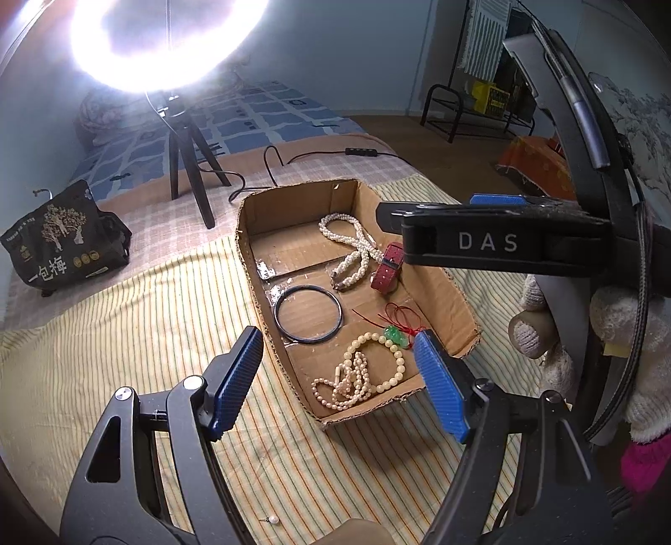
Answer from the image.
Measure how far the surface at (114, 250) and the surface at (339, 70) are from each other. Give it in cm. 176.4 centimetres
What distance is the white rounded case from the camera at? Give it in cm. not in the image
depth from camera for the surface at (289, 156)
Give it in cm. 50.1 centimetres
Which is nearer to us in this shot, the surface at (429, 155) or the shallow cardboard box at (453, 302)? the shallow cardboard box at (453, 302)
